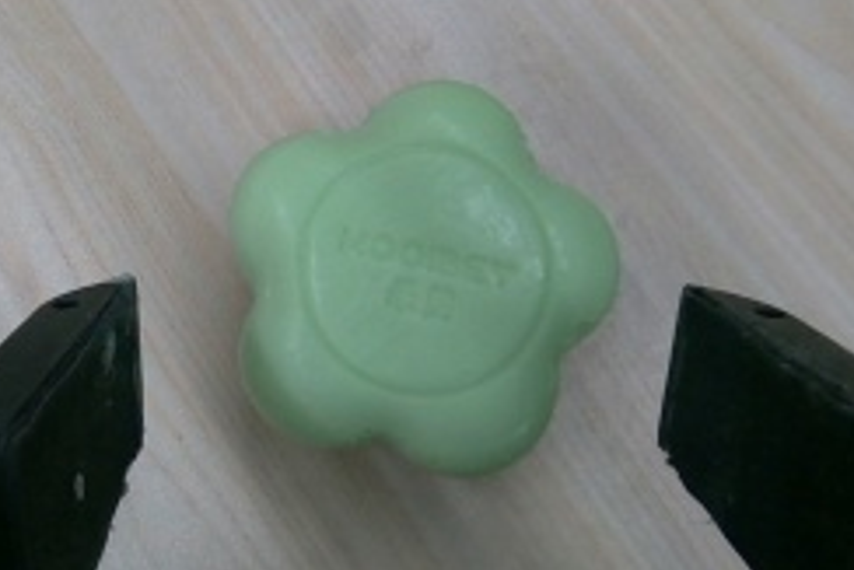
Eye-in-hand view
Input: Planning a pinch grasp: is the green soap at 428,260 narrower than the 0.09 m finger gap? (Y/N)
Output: Y
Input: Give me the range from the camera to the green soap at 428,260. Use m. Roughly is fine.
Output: About 0.12 m from the camera.
